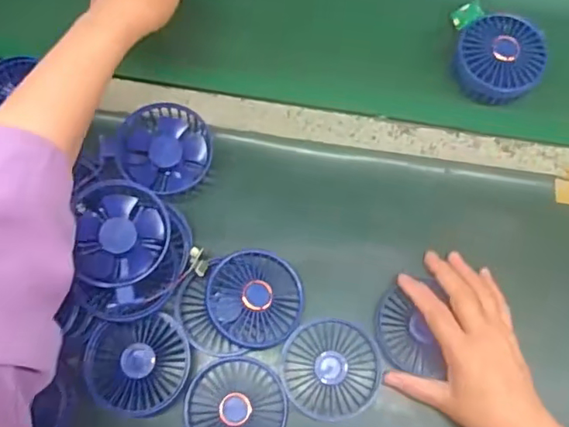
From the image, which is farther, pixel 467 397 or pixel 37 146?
pixel 467 397

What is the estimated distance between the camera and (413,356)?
47.3 centimetres

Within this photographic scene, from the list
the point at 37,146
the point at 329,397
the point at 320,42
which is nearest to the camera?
the point at 37,146

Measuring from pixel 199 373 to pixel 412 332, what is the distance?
0.630 feet

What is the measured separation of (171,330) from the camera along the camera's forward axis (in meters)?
0.469

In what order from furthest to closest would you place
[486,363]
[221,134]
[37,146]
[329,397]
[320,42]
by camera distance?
[320,42] > [221,134] > [329,397] > [486,363] > [37,146]

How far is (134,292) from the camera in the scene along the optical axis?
0.450 meters

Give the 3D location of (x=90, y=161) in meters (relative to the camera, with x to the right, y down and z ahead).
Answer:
(-0.174, -0.046, 0.493)

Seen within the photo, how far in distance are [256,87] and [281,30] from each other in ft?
0.254

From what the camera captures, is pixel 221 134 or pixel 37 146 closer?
pixel 37 146

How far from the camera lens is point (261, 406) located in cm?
47.4

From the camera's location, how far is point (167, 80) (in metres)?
0.635

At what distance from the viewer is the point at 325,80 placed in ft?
2.417

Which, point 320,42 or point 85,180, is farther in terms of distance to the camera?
point 320,42

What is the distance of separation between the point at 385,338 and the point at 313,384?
0.251 feet

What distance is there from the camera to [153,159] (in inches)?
20.07

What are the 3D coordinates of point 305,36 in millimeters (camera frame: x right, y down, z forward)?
(28, -227, 713)

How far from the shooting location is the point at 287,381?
1.573 feet

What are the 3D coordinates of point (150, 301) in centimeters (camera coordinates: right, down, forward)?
(-11.3, 7.5, 45.8)

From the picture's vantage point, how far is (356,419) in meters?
0.462

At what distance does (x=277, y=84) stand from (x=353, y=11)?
0.451 ft

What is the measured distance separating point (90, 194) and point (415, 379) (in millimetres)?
325

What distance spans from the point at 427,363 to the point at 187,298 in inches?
8.59
